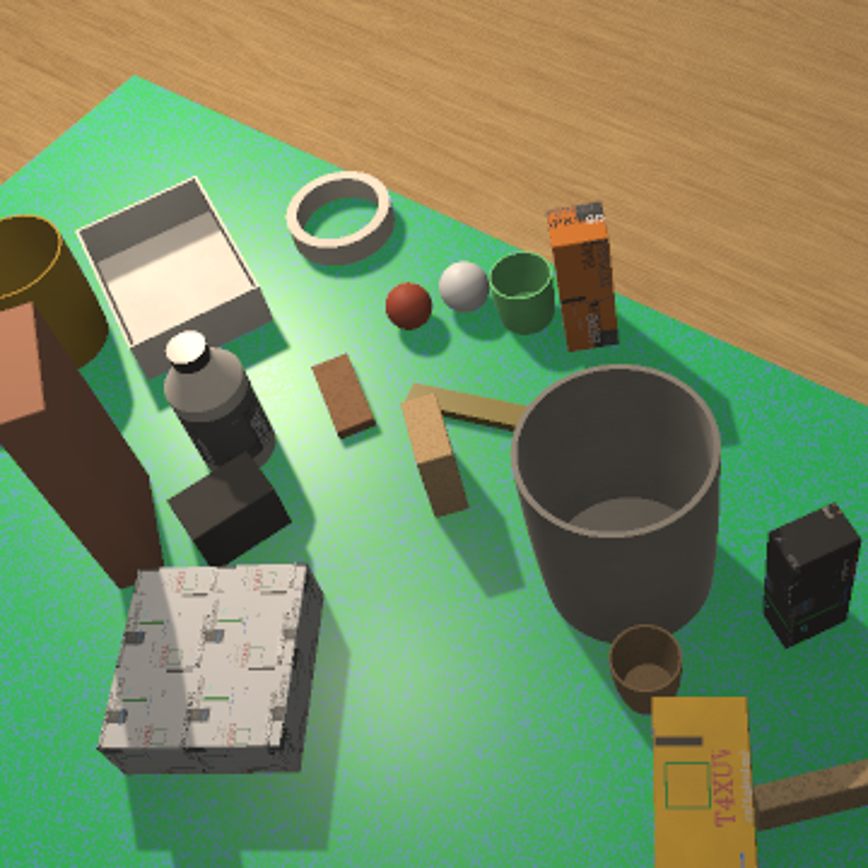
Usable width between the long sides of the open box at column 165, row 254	11.4 centimetres
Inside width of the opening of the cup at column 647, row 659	4.4 centimetres
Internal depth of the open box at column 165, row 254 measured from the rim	4.2 centimetres
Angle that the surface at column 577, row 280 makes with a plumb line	0 deg
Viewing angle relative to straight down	37 deg
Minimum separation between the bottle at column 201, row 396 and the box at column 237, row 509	1.7 centimetres
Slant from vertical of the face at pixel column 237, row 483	90 deg
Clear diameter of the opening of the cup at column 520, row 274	4.9 centimetres
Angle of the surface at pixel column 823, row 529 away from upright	90 deg
